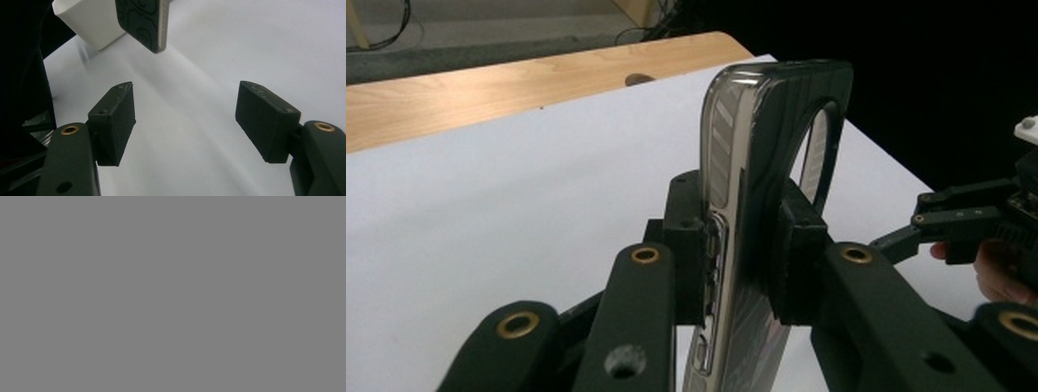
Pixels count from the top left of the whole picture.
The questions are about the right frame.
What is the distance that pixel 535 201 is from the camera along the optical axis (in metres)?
0.290

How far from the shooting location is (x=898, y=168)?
504 mm

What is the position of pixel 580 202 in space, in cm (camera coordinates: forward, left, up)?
(30.3, 9.6, -0.6)

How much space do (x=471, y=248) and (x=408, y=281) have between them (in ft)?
0.131

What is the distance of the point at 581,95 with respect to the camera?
41.8cm

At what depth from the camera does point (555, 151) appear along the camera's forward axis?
12.93 inches

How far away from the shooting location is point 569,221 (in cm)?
28.9

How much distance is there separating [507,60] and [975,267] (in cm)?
160.3

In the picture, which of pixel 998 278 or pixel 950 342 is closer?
pixel 950 342

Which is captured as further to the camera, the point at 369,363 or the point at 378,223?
the point at 378,223

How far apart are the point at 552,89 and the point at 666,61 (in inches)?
7.18

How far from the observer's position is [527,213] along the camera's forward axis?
0.282m

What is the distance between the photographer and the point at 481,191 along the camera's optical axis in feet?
0.921

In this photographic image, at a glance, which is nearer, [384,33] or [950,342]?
[950,342]

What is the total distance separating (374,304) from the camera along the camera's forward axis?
21.4cm

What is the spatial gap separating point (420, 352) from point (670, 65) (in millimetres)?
441

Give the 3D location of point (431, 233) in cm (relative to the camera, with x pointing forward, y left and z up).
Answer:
(25.0, 18.5, -2.6)
